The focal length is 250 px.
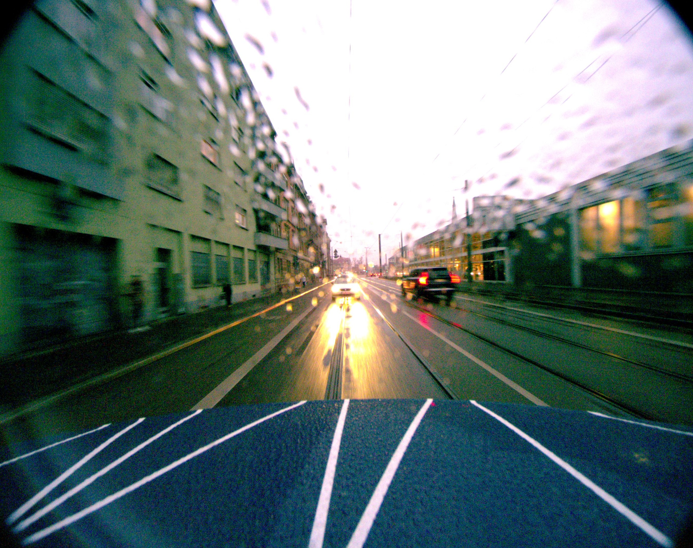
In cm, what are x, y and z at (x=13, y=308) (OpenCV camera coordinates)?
(-723, 76, 534)

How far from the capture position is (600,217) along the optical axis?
12.7 m

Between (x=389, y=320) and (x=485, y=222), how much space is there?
14.3 meters

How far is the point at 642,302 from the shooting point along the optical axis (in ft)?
30.2

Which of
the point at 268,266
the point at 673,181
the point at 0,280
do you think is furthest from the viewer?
the point at 268,266

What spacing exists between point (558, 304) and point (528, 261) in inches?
351

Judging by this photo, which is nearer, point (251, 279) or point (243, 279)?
point (243, 279)

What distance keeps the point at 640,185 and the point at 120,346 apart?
20291 millimetres

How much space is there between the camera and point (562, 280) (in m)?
15.0

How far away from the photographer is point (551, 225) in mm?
15689

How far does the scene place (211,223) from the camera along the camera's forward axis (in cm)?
1273

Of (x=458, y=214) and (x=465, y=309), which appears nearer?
(x=465, y=309)

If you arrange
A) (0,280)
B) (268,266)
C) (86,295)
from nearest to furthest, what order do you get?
1. (0,280)
2. (86,295)
3. (268,266)

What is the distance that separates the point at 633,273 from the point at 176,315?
66.2 feet

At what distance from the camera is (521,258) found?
18415 mm

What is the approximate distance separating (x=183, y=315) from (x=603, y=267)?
798 inches

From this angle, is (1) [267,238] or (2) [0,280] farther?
(1) [267,238]

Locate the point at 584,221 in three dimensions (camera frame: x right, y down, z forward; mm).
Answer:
(13152, -2859, 13589)

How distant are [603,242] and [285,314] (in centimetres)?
1642

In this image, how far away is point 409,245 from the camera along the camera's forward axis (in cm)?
5117

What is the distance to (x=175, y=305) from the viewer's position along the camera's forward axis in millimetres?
9997

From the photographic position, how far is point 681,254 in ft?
31.4

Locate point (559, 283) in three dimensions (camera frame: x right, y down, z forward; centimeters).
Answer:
(1321, 58, 1524)
